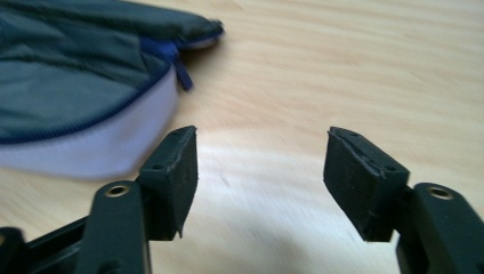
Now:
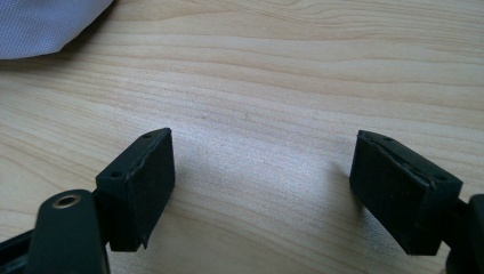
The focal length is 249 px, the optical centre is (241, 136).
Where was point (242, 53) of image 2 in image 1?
[282, 169]
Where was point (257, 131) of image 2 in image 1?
[299, 254]
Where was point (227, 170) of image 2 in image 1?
out of view
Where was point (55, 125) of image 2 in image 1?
hidden
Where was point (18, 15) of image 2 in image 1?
[110, 149]
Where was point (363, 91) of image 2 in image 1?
hidden
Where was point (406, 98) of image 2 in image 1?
hidden
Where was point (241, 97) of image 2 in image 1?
[283, 216]
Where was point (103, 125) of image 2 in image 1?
hidden
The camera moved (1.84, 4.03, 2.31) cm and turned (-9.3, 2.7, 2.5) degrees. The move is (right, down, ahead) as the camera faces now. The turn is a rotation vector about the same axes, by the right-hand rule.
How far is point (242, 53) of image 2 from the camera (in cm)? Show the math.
Match in image 1: (282, 169)
Lens distortion: small
Without the rotation = (282, 169) rotated by (9.3, -2.7, -2.5) degrees = (270, 127)
Shift in y = 127 − 53 = 74 px
Pixels from centre = 127 − 136 = -9 px
Depth = (focal length × move down − pixels from centre × move ahead) ÷ shift = (249 × 4.03 − (-9) × 2.31) ÷ 74 = (1003.47 − (-20.79)) ÷ 74 = 1024.26 ÷ 74 = 13.8 cm
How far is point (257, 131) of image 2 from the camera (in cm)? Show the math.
Match in image 1: (299, 254)
Lens distortion: small
Without the rotation = (299, 254) rotated by (9.3, -2.7, -2.5) degrees = (288, 205)
Shift in y = 205 − 131 = 74 px
Pixels from centre = 205 − 136 = 69 px
Depth = (focal length × move down − pixels from centre × move ahead) ÷ shift = (249 × 4.03 − 69 × 2.31) ÷ 74 = (1003.47 − 159.39) ÷ 74 = 844.08 ÷ 74 = 11.4 cm
